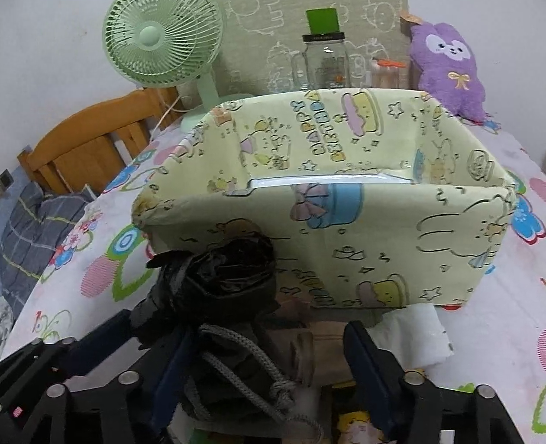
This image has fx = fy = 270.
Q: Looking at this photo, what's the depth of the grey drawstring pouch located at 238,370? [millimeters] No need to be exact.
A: Around 93 millimetres
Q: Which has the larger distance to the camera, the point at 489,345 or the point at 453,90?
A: The point at 453,90
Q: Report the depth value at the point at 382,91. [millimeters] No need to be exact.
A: Around 195 millimetres
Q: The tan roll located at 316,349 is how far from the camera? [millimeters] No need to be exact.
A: Around 119 millimetres
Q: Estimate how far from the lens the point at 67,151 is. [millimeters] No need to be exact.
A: Around 755 millimetres
